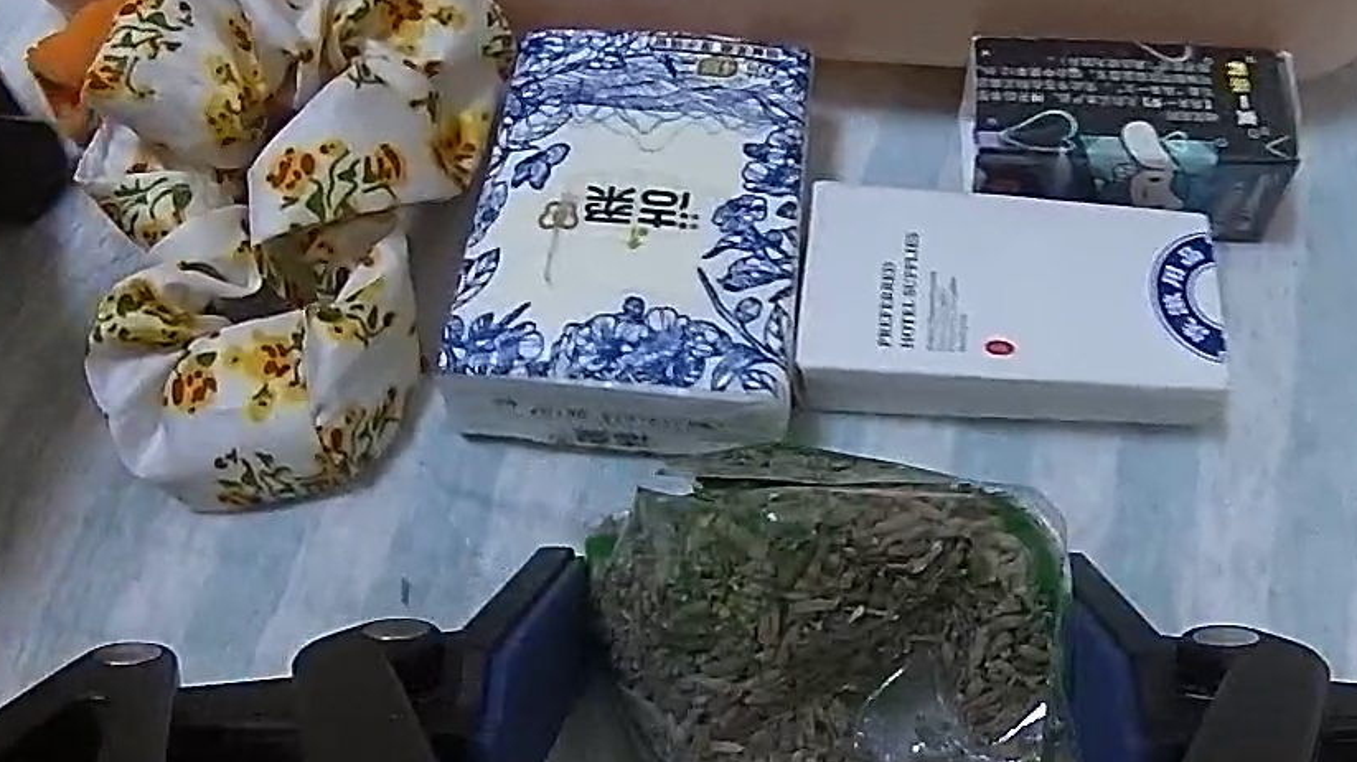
[request] Which image direction, right or left, takes a centred tool toward the white box at (1014, 310)?
(A) right (B) left
[reply] A
[request] Working leftmost-first in the camera view, which should be grasped before the other, the floral scrunchie or the blue-and-white tissue pack?
(A) the blue-and-white tissue pack (B) the floral scrunchie
[reply] B
[request] To help a person at the camera spot the floral scrunchie, should I tell them it's right or left of the blue-and-white tissue pack?
(A) right (B) left
[reply] B
